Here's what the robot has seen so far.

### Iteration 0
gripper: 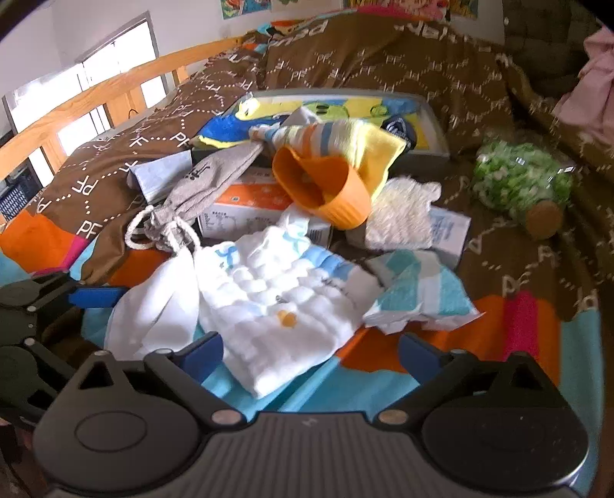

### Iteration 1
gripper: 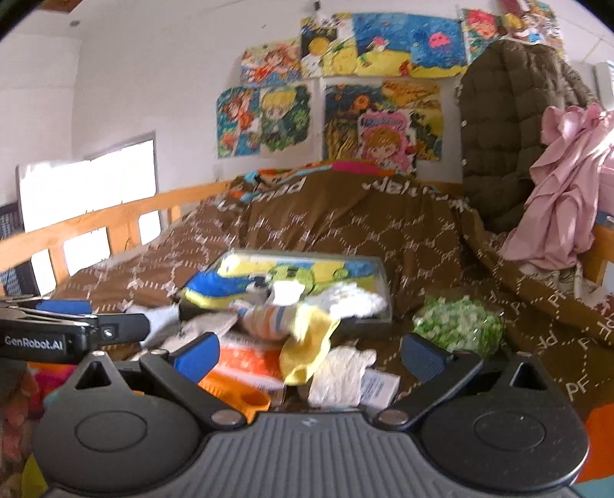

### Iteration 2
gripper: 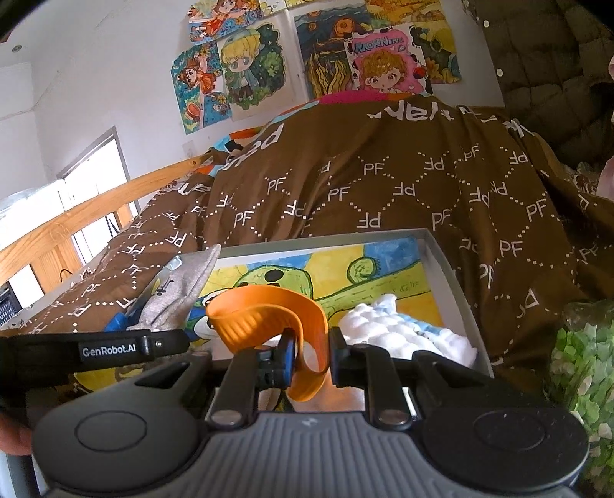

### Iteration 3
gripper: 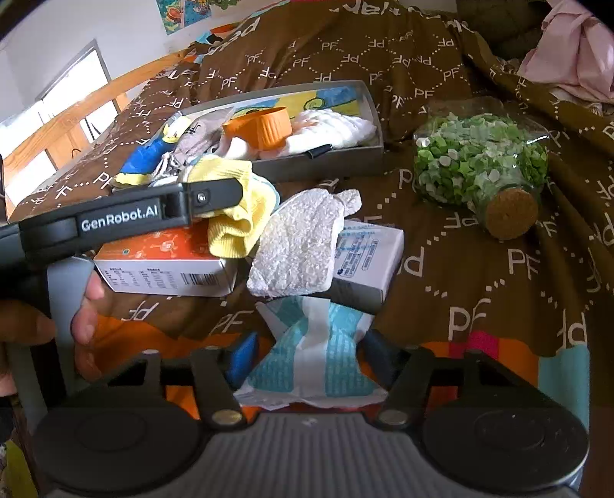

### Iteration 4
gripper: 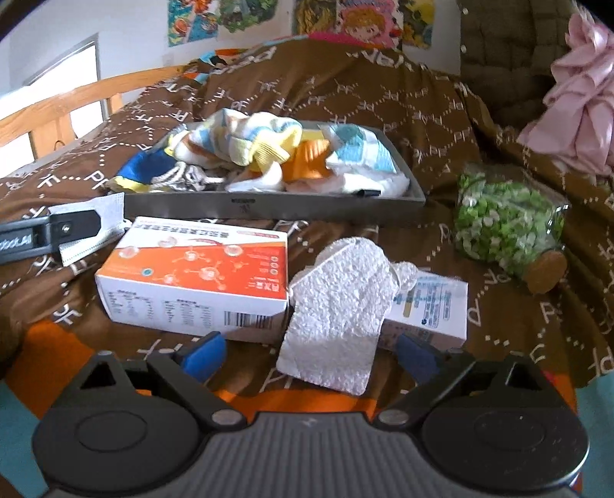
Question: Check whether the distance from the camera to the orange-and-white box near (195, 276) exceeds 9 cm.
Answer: Yes.

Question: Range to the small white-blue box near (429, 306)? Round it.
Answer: 17 cm.

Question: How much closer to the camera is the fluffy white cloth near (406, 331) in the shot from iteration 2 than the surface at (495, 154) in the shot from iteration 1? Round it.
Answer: 50 cm.

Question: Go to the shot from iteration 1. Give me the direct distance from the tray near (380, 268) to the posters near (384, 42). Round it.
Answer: 107 cm.

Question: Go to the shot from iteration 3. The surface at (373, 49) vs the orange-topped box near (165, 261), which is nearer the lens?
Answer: The orange-topped box near (165, 261).

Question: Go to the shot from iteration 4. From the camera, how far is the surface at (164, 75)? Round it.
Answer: 67 cm.

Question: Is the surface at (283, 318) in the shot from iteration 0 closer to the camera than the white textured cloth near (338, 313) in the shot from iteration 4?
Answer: No.

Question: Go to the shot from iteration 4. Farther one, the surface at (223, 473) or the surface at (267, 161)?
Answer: The surface at (267, 161).

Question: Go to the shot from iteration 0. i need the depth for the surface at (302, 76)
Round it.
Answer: 52 cm.

